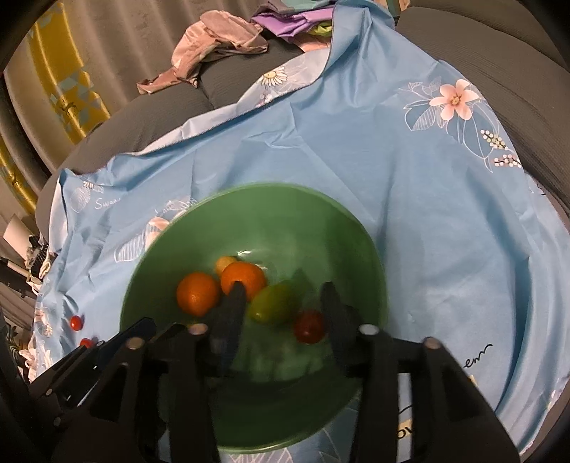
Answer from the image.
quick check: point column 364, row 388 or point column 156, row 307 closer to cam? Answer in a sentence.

Of point column 156, row 307 and point column 364, row 388, the one nearer the lens is point column 364, row 388.

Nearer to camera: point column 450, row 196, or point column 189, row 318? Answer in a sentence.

Comparing point column 450, row 196 with point column 189, row 318, the nearer to the camera is point column 189, row 318.

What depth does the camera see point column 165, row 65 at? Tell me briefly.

Point column 165, row 65 sits 60.9 cm from the camera.

